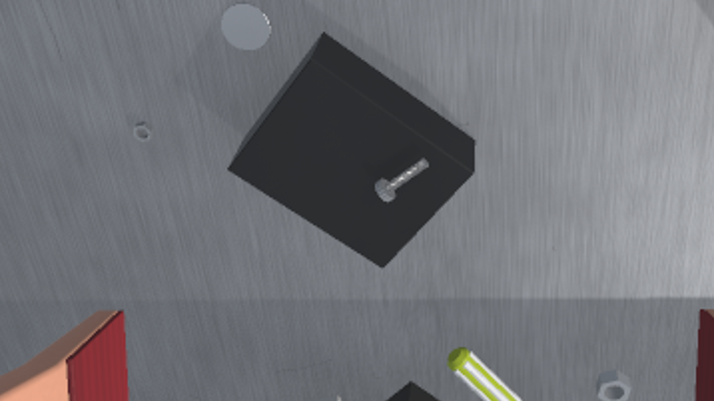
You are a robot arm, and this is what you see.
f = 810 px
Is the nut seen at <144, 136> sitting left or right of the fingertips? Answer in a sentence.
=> Relative to the end effector, the nut seen at <144, 136> falls on the left.
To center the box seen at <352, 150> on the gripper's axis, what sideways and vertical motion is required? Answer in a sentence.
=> To aim the arm at the box seen at <352, 150>, jog it 0.031 metres to the left and 0.000 metres up.
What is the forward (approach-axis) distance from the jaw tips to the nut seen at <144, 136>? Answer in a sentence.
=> Ignoring sideways offset, the nut seen at <144, 136> is ahead of the fingertips along the tool axis by 0.319 metres.
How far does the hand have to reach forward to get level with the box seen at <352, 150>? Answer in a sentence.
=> In the pointing direction, the distance still to close between the jaws and the box seen at <352, 150> is 0.273 metres.
